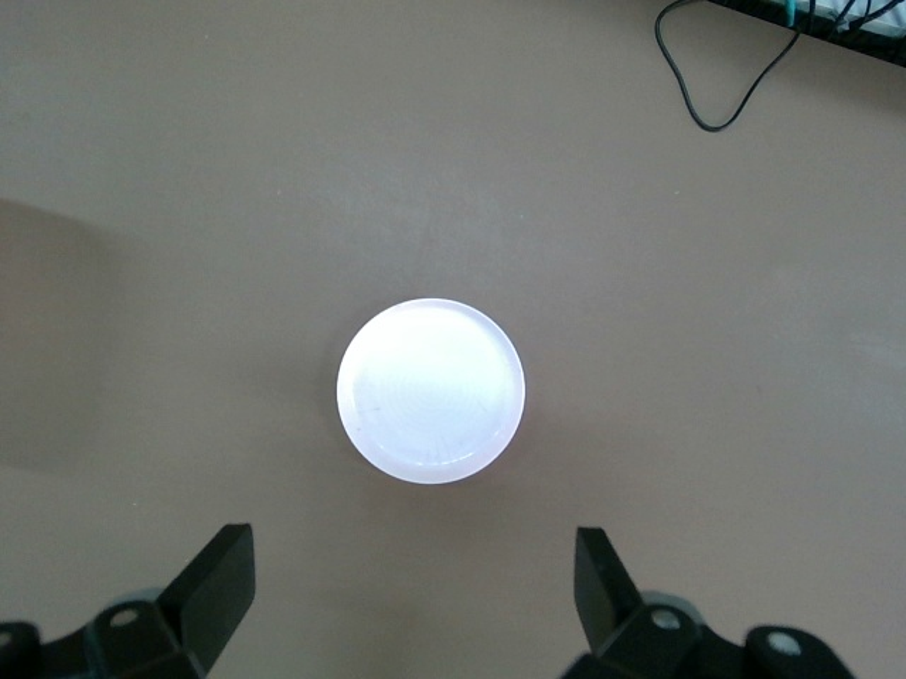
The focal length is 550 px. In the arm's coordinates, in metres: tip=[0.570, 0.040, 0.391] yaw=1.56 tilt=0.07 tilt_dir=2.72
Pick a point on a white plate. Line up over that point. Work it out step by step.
White plate: pixel (429, 382)
Going straight down, the gripper lands at: (431, 380)
Gap right in the image ≈ -0.002 m
Gap up in the image ≈ -0.002 m
Image right, in the arm's axes = (cos(yaw), sin(yaw)) = (cos(1.56), sin(1.56)) = (0.011, 1.000)
Image up, in the arm's axes = (-sin(yaw), cos(yaw)) = (-1.000, 0.011)
Move = gap right × image right + gap up × image up = -0.002 × (0.011, 1.000) + (-0.002) × (-1.000, 0.011) = (0.002, -0.002) m
New position = tip + move = (0.570, 0.040) + (0.002, -0.002) = (0.572, 0.038) m
Length of the move = √(0.002² + (-0.002)²) = 0.003 m
Already lined up (within 0.02 m)? 0.003 < 0.02, so yes
